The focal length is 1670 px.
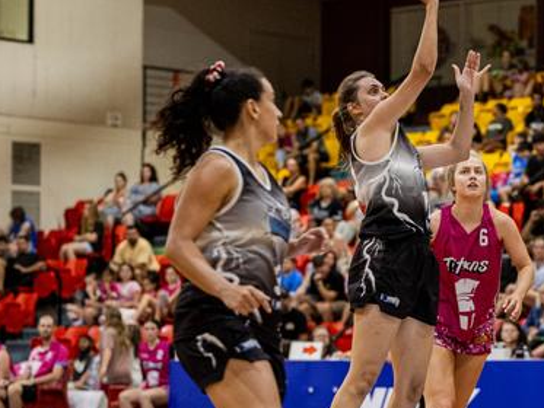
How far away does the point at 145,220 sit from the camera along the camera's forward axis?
83.7 feet

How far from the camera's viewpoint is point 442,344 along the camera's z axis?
862 centimetres

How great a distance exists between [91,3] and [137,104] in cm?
197

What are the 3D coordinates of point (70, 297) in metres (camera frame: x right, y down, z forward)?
(-2.96, 1.38, 24.67)

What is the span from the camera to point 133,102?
29.3 metres

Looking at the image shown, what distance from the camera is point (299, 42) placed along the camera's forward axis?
110 feet

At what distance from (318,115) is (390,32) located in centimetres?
453

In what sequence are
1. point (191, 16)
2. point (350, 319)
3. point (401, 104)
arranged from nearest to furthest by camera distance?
point (401, 104)
point (350, 319)
point (191, 16)

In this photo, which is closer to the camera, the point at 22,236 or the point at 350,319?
the point at 350,319

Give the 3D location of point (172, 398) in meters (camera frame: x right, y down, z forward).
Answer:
(-1.11, 2.18, 18.72)

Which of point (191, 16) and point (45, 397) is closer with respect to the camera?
point (45, 397)

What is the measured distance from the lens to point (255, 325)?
17.4 feet

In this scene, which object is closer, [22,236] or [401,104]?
[401,104]

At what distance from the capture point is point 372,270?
7.81 meters

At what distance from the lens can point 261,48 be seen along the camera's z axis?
33.1 m

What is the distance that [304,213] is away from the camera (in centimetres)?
2330

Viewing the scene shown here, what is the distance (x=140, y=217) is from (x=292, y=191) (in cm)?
301

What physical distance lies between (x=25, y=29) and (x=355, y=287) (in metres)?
20.8

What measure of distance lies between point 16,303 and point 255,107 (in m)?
19.0

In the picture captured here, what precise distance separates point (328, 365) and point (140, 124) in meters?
13.0

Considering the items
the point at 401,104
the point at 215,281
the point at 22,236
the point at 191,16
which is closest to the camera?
the point at 215,281

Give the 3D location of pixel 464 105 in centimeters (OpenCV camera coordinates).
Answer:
(92, -47, 796)

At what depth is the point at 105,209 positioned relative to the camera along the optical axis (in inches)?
1025
